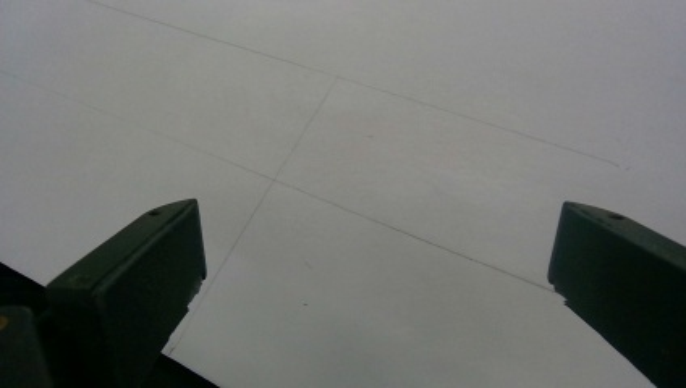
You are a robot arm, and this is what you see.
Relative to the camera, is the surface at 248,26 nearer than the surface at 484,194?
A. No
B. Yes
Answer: A
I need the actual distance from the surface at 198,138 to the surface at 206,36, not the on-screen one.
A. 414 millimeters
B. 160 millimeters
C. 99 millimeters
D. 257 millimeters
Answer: C
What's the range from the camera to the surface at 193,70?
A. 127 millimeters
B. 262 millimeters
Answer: B
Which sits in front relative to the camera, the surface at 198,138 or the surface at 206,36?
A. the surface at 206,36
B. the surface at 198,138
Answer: B
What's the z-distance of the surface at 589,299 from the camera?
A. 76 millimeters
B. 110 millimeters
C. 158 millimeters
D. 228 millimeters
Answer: A
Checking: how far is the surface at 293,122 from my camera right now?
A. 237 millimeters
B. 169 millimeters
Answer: A
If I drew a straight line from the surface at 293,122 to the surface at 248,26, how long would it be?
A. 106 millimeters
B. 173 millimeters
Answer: A
